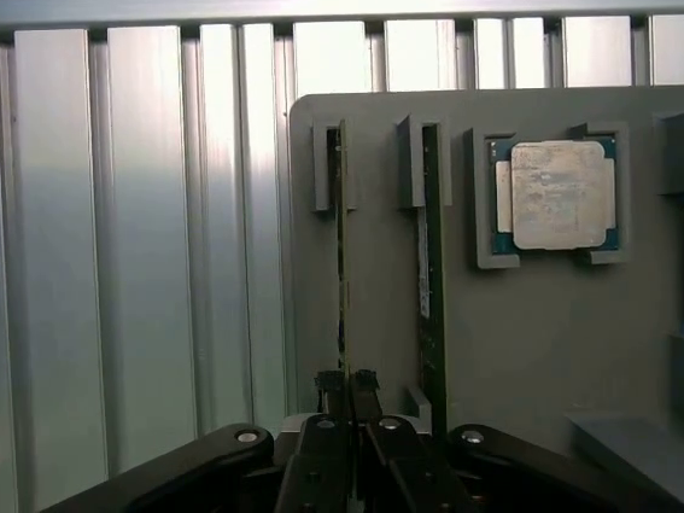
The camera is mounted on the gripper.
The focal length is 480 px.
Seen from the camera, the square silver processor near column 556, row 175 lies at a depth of 18.6 cm.
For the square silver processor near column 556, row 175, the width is 3.8 cm.
